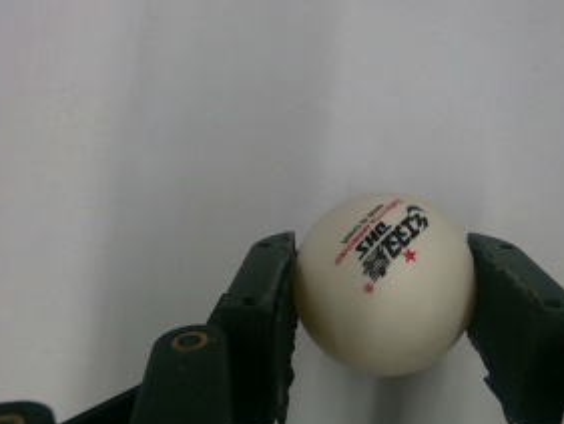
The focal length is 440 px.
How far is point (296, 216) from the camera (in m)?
0.138
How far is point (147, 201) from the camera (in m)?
0.143
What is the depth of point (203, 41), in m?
0.144
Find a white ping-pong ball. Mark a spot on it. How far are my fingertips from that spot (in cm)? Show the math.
Where the fingertips would meet: pixel (380, 270), depth ≈ 11.4 cm
White ping-pong ball: pixel (384, 282), depth ≈ 7.1 cm
Forward = object depth − fingertip depth = 7.1 − 11.4 = -4.3 cm
Right of the fingertips ≈ -0.3 cm
Down from the fingertips ≈ -0.1 cm
Distance = √(forward² + right² + down²) = √((-4.3)² + (-0.3)² + (-0.1)²) = 4.3 cm
